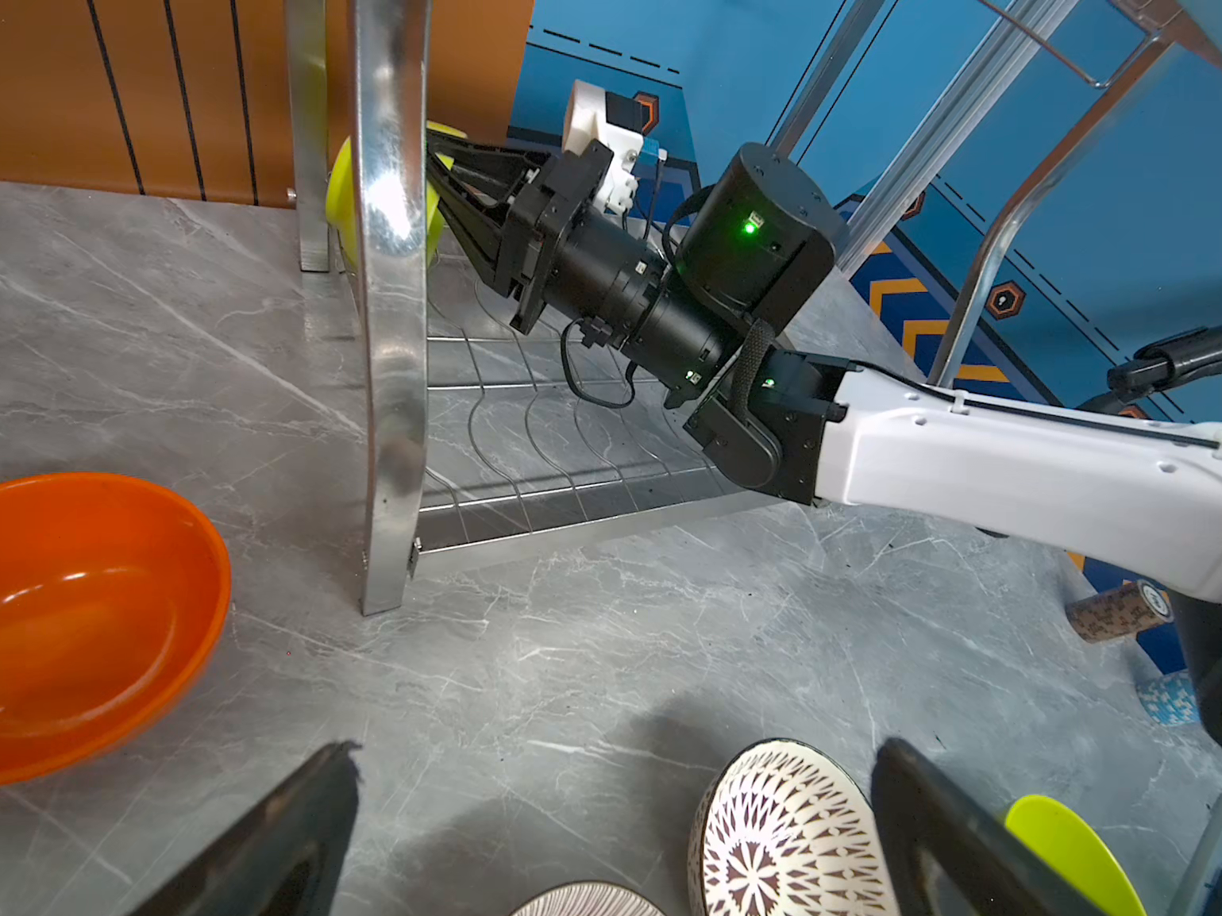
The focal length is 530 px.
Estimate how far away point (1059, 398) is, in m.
0.662
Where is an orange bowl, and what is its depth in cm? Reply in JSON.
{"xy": [50, 593], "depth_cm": 22.1}
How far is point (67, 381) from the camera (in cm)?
29.5
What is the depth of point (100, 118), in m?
0.362
